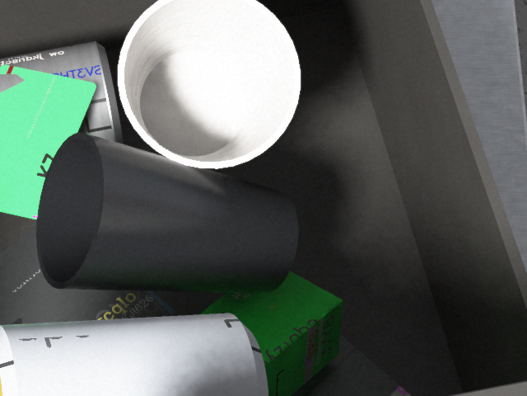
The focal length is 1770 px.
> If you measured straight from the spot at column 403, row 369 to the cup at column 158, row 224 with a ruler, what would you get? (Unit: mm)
181
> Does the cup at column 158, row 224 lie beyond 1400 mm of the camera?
No.
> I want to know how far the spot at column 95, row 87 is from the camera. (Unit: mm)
916
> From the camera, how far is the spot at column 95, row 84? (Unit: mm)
922
